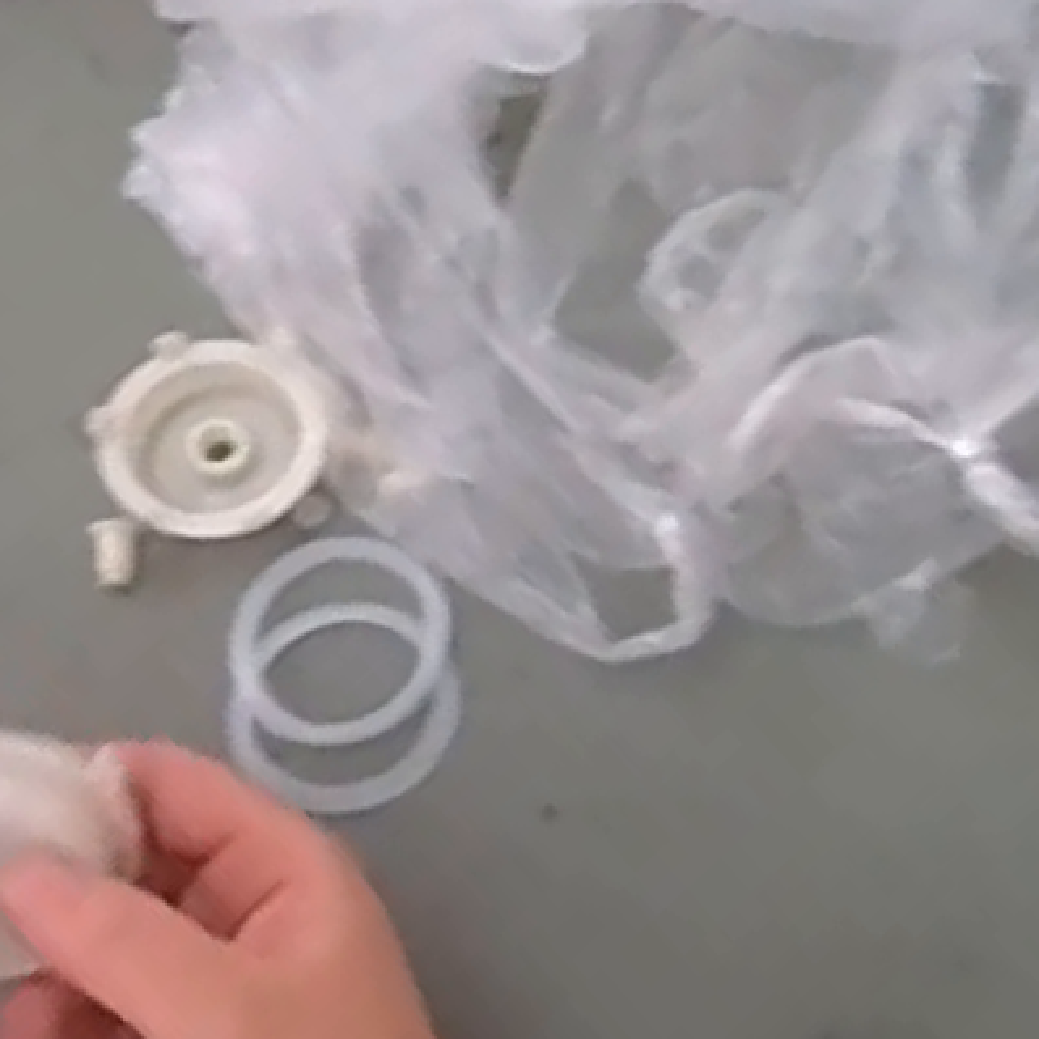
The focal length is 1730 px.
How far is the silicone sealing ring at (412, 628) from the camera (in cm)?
42.7
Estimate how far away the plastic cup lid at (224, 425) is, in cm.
44.1
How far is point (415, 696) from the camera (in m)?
0.422
